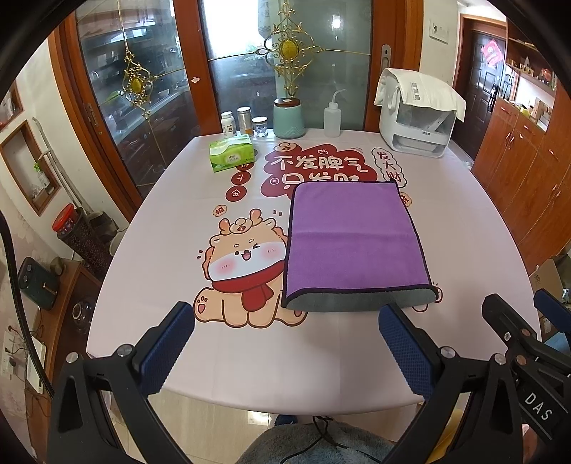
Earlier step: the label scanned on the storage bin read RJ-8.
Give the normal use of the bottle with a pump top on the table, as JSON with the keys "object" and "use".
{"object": "pump bottle", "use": "dispensing liquid such as soap or lotion"}
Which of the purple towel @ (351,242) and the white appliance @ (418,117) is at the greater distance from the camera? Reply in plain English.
Depth comparison of the purple towel @ (351,242) and the white appliance @ (418,117): the farther is the white appliance.
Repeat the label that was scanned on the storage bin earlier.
The storage bin's label read RJ-8.
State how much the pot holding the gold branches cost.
Can't tell from the photo.
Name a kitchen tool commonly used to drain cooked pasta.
A colander.
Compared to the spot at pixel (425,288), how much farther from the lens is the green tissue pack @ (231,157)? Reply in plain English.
The distance from the camera to the green tissue pack @ (231,157) exceeds that to the spot at pixel (425,288) by 27.0 cm.
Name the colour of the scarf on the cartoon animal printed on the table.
The cartoon animal's scarf is red.
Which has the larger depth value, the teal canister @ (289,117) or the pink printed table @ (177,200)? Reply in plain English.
Seen from the camera, of the teal canister @ (289,117) and the pink printed table @ (177,200) the further one is the teal canister.
